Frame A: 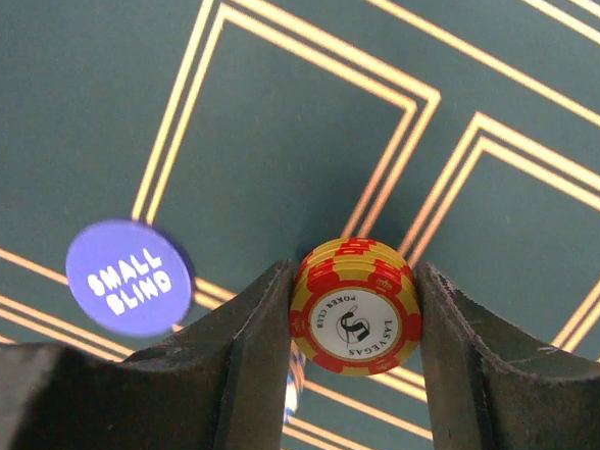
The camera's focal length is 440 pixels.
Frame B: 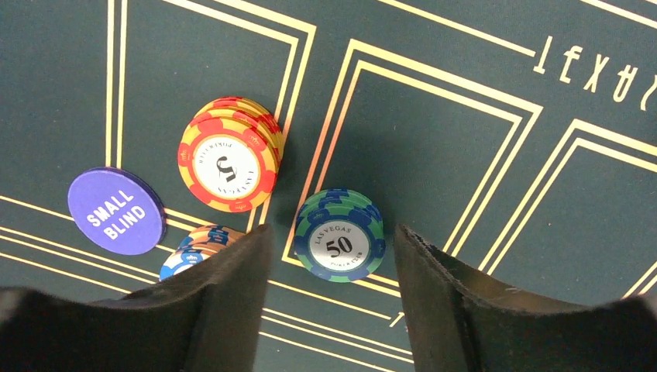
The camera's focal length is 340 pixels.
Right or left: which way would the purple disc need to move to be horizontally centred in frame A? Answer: right
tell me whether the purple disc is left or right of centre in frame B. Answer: left
